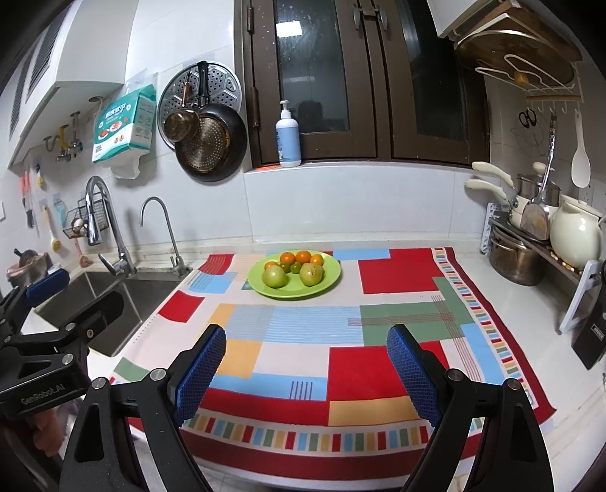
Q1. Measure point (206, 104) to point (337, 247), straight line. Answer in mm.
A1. 551mm

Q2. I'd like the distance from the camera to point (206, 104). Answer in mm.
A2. 484mm

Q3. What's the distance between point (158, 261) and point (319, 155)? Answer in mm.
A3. 666mm

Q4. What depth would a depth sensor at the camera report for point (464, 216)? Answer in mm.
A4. 580mm

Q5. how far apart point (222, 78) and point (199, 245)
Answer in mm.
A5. 523mm

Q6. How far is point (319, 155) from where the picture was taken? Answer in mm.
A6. 623mm

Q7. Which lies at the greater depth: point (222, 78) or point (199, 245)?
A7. point (199, 245)

